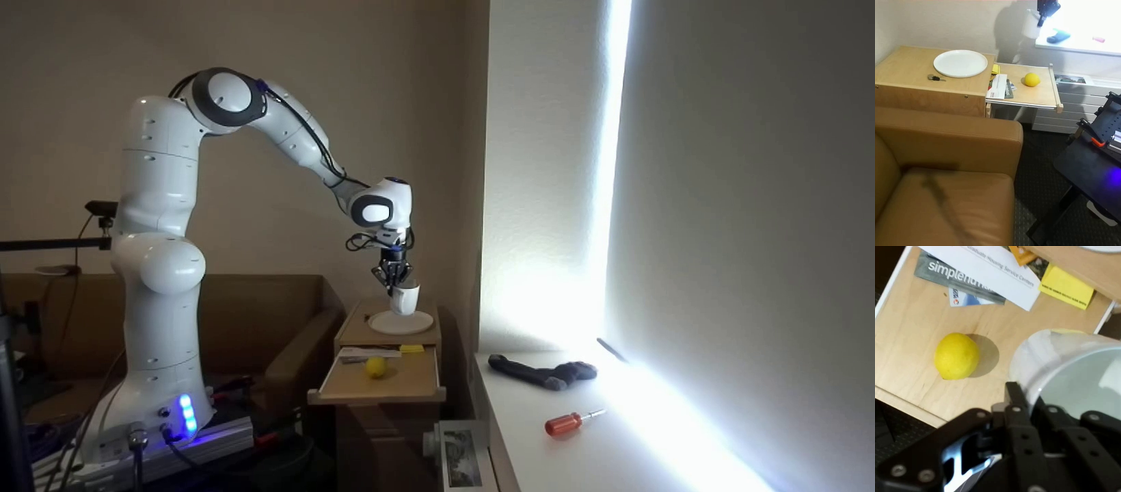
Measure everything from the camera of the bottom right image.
Question: Distance of the yellow packet at (1064, 287) from the lens? Reply in plain English.
Answer: The camera sees the yellow packet at (1064, 287) at a depth of 0.411 meters.

Question: How long is the yellow packet at (1064, 287) from one end to the other? Reply in plain English.
Answer: At full length, the yellow packet at (1064, 287) measures close to 0.089 meters.

Question: Between the open top drawer at (905, 338) and the yellow packet at (1064, 287), what's the distance? Reply in plain English.
Answer: The distance separating the open top drawer at (905, 338) and the yellow packet at (1064, 287) is roughly 0.274 meters.

